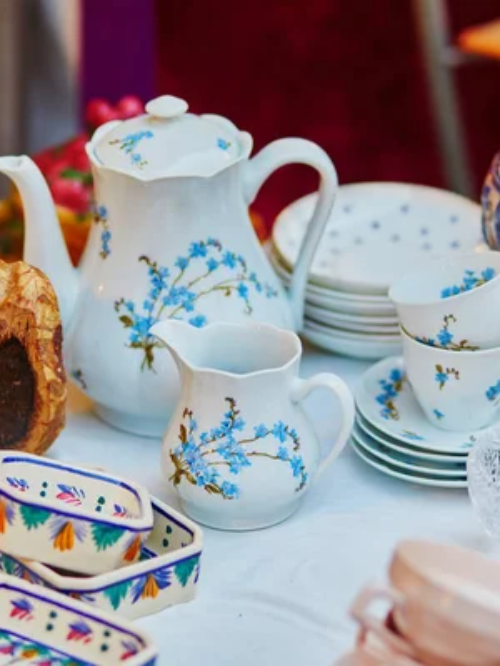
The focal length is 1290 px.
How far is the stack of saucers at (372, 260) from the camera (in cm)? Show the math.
Opposite edges: (270, 238), (482, 238)
Real size ≈ 20.3 cm
Size in pixels = 482 − 270 = 212 px
Distance from the camera = focal length × real size ÷ size in pixels = 1290 × 20.3 ÷ 212 = 123.5 cm
